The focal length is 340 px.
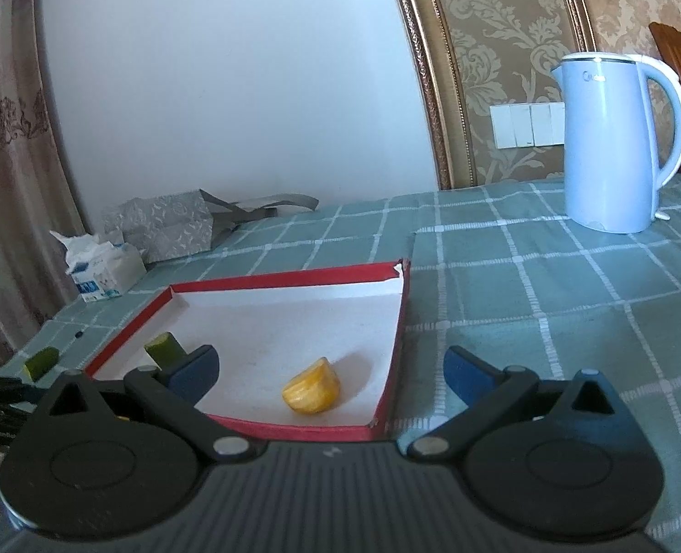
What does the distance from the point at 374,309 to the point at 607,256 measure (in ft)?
0.920

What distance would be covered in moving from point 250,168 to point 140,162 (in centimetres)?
40.0

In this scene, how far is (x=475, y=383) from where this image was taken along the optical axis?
0.338 feet

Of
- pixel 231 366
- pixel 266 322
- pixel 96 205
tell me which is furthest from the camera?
pixel 96 205

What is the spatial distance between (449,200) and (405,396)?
415mm

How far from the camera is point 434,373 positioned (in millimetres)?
246

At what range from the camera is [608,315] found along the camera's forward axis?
233mm

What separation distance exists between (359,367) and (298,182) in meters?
0.650

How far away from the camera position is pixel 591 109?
0.994 feet

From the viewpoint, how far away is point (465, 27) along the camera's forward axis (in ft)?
1.633

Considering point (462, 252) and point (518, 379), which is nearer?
point (518, 379)

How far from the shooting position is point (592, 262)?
0.997ft

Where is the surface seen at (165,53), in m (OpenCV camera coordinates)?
(-0.484, -0.619, 0.705)

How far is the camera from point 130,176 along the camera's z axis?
922 millimetres

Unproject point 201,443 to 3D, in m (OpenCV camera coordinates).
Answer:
(-0.027, 0.033, 0.057)

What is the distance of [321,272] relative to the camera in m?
0.364

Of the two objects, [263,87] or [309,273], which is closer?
[309,273]

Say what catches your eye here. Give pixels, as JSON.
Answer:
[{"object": "pale blue kettle", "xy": [616, 145]}]
